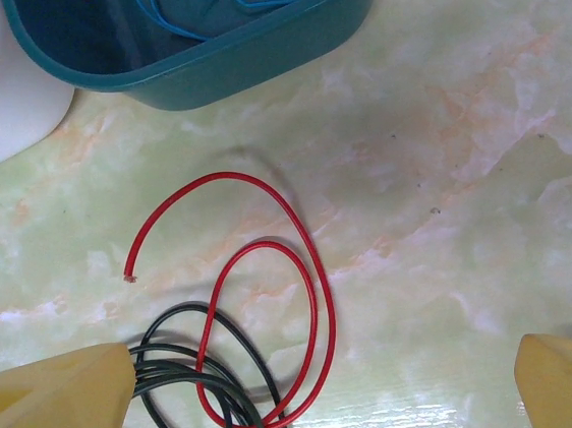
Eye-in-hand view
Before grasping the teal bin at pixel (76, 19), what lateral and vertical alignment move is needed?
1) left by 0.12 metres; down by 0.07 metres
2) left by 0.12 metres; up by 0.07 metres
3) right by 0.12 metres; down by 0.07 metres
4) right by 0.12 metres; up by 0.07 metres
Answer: 2
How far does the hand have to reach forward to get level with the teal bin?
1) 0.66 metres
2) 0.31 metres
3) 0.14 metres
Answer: 3
